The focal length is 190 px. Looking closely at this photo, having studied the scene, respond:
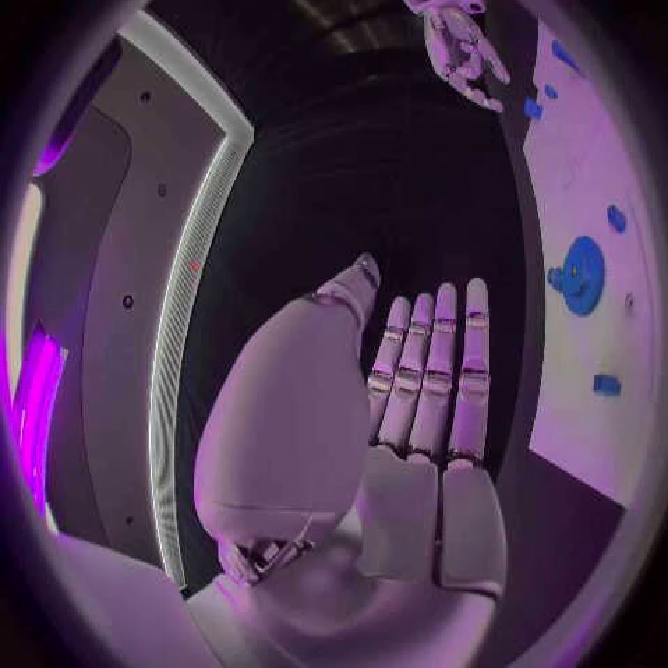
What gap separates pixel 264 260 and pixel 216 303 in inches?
15.26

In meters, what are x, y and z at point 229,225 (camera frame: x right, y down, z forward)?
(-0.677, -0.560, 1.039)

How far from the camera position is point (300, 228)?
731 mm

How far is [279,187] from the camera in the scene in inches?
34.14

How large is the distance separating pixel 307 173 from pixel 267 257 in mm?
388

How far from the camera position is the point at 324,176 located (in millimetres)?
734

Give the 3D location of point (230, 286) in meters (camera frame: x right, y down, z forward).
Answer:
(-0.537, -0.197, 0.891)

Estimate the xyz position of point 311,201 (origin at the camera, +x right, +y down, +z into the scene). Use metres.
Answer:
(-0.097, -0.455, 0.735)

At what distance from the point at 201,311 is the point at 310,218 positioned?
2.734 feet

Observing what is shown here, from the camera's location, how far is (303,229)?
0.722 m

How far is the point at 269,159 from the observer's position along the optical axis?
0.995 m

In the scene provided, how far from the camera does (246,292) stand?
0.819 meters

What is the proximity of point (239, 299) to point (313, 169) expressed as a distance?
615 mm

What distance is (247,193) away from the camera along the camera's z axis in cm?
102.0

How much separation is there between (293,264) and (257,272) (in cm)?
21.3

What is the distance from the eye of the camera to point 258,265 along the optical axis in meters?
0.809

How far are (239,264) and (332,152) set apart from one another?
647mm

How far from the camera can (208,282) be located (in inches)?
40.57
